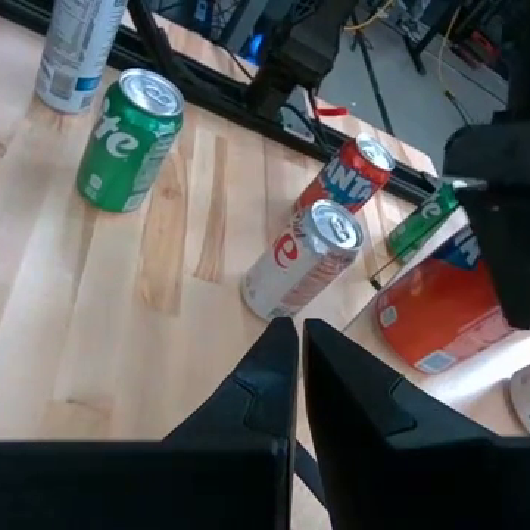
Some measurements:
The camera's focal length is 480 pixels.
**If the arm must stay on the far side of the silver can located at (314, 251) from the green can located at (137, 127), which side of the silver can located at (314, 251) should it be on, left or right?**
right

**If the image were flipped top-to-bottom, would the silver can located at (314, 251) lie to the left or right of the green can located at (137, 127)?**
right

